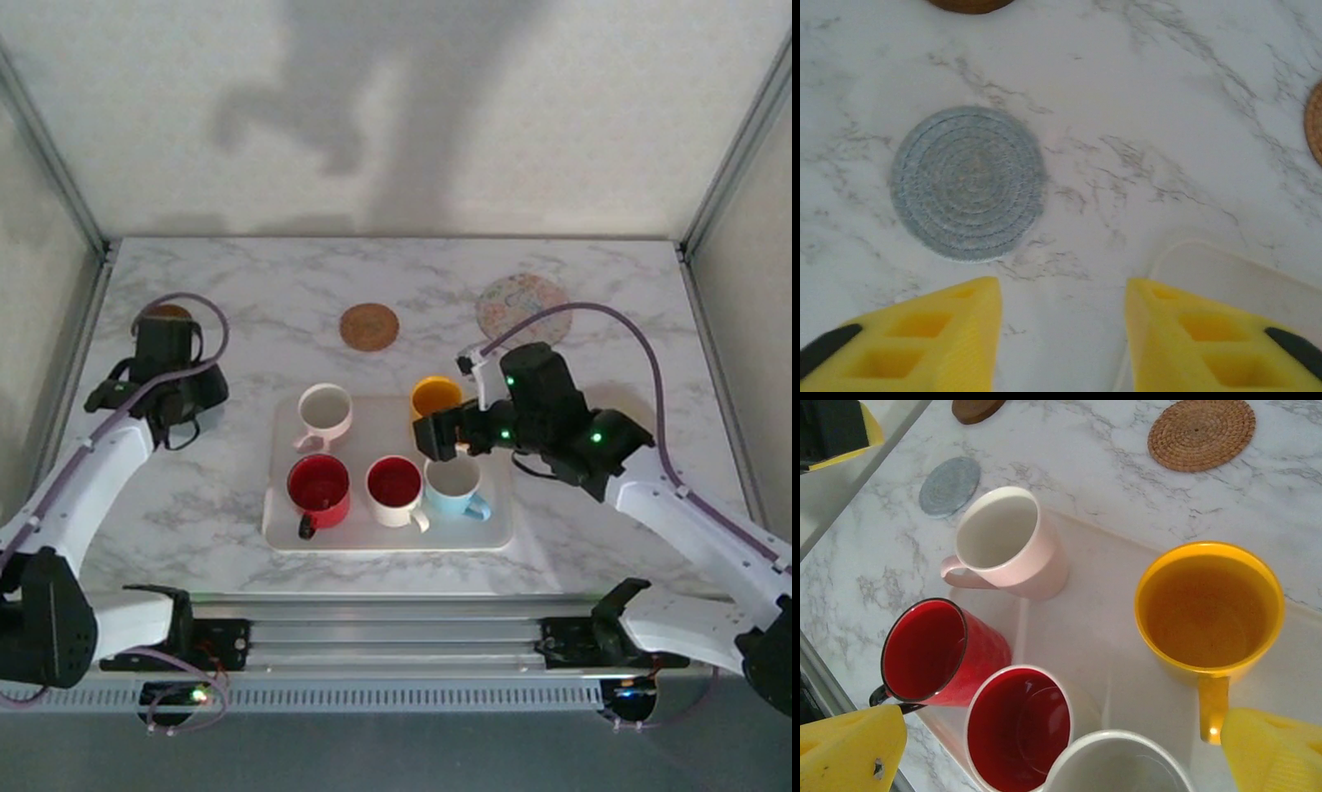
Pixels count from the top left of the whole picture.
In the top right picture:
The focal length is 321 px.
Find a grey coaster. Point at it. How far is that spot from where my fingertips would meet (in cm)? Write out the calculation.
Where the fingertips would meet: at (1062, 294), depth ~ 9.5 cm
Grey coaster: at (967, 182), depth ~ 22.3 cm
Ahead = object depth - fingertip depth = 22.3 - 9.5 = 12.8 cm
Right of the fingertips ~ -6.5 cm
Down from the fingertips ~ -3.8 cm
Distance = sqrt(ahead**2 + right**2 + down**2) = sqrt(12.8**2 + (-6.5)**2 + (-3.8)**2) = 14.9 cm
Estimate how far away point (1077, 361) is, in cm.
22.2
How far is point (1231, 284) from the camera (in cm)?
24.8
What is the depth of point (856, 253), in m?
0.20
